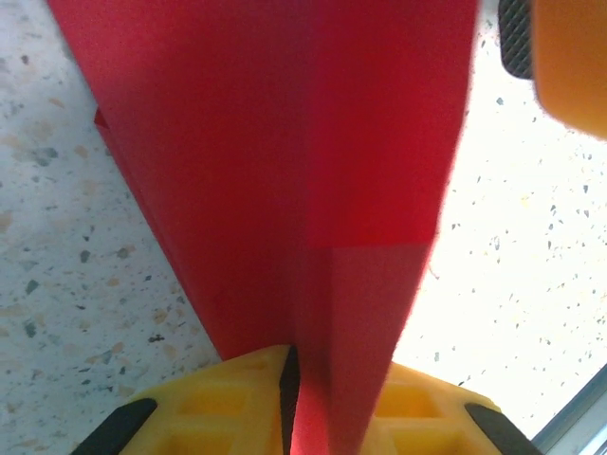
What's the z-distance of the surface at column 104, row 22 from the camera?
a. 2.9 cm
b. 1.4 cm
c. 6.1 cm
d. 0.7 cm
c
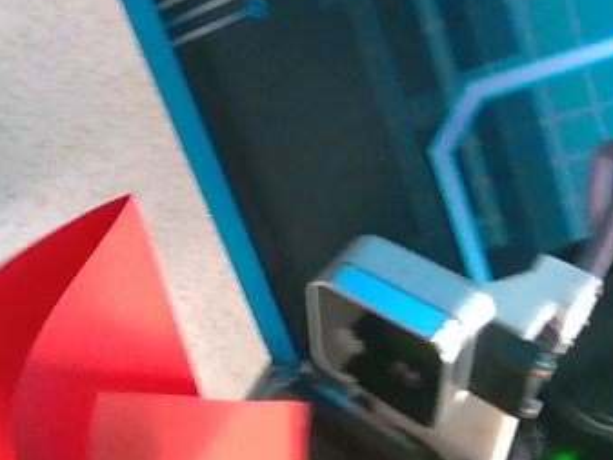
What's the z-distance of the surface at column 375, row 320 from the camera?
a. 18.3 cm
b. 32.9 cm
a
